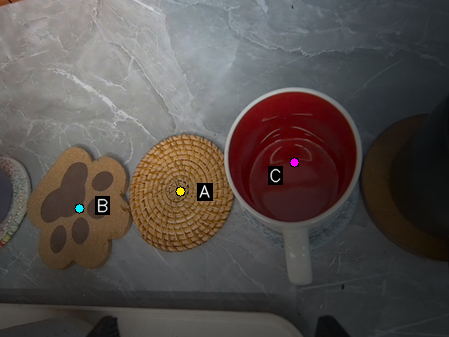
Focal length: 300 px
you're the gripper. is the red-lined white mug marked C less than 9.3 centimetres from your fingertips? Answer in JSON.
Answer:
{"estimate": false}
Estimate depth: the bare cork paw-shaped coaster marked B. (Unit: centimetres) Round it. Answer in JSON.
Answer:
{"estimate_cm": 31}
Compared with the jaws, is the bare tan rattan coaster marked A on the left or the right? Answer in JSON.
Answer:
{"estimate": "left"}
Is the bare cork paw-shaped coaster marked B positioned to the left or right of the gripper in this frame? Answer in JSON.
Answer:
{"estimate": "left"}
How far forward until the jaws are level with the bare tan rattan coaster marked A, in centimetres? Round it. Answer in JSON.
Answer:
{"estimate_cm": 18}
